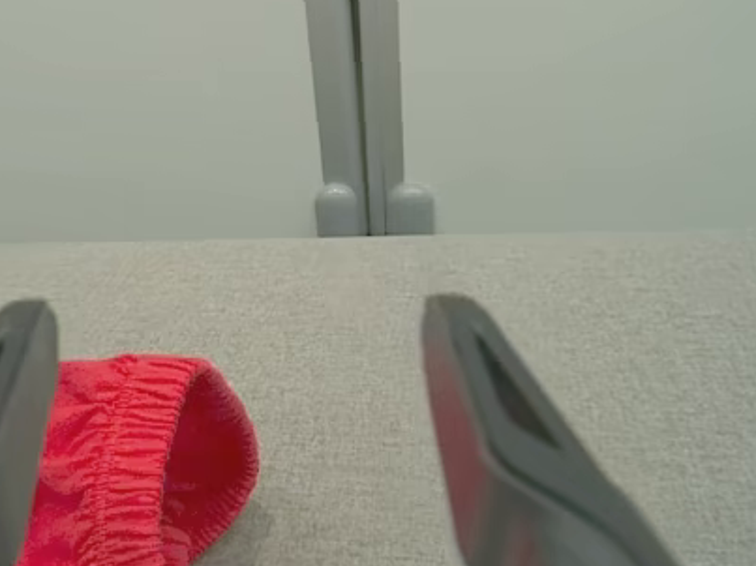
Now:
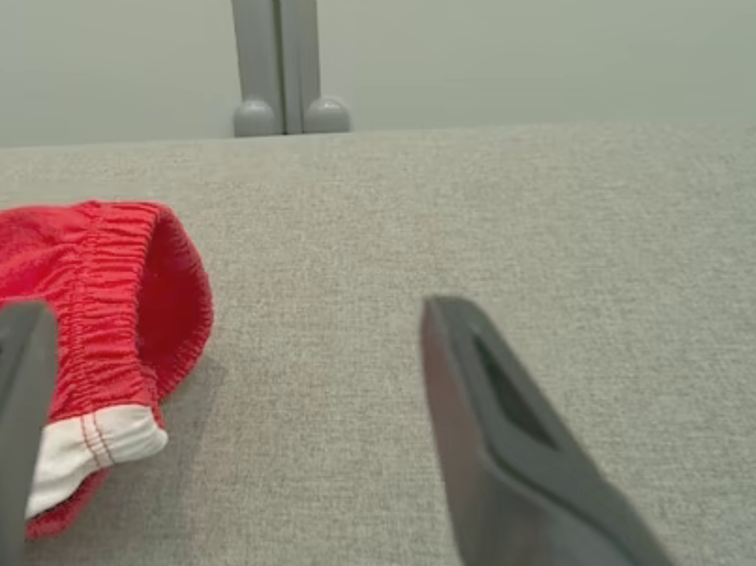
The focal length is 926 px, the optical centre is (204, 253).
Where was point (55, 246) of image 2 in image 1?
[86, 405]
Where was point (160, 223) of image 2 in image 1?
[197, 380]
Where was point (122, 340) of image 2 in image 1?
[147, 519]
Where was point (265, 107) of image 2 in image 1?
[347, 190]
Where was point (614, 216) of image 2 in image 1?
[706, 352]
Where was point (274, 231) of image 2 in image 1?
[336, 355]
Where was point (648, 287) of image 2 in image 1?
[741, 442]
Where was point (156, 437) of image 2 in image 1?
out of view
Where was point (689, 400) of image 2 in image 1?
out of view
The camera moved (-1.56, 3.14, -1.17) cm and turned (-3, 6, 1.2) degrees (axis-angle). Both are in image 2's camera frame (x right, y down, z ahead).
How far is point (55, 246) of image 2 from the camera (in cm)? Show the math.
Same point in image 1: (86, 405)
Lens distortion: small
Corrected for the turn = (86, 405) rotated by (3, -6, -1.2) degrees = (-10, 361)
Shift in y = 361 - 246 = 115 px
Pixels from centre = 361 - 253 = 108 px
Depth = (focal length * move down - pixels from centre * move ahead) / shift = (926 * 3.14 - 108 * (-1.17)) / 115 = (2907.64 - (-126.36)) / 115 = 3034 / 115 = 26.4 cm
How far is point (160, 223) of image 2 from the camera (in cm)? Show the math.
Same point in image 1: (197, 380)
Lens distortion: small
Corrected for the turn = (197, 380) rotated by (3, -6, -1.2) degrees = (102, 333)
Shift in y = 333 - 223 = 110 px
Pixels from centre = 333 - 253 = 80 px
Depth = (focal length * move down - pixels from centre * move ahead) / shift = (926 * 3.14 - 80 * (-1.17)) / 110 = (2907.64 - (-93.6)) / 110 = 3001.24 / 110 = 27.3 cm
